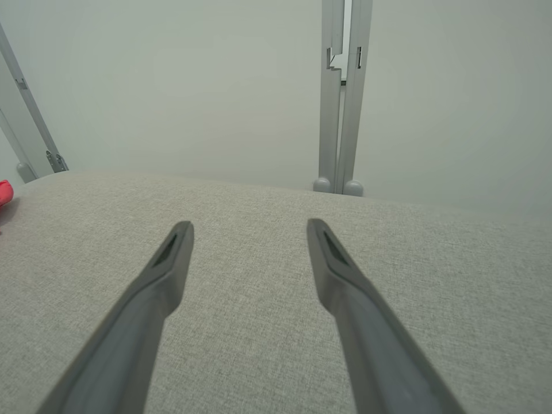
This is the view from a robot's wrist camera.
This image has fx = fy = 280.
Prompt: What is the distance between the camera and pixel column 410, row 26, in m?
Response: 0.470 meters

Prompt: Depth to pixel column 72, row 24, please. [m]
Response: 0.663 meters

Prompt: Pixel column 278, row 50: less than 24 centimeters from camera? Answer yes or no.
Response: no

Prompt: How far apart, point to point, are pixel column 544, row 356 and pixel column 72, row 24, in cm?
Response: 101.1 centimeters

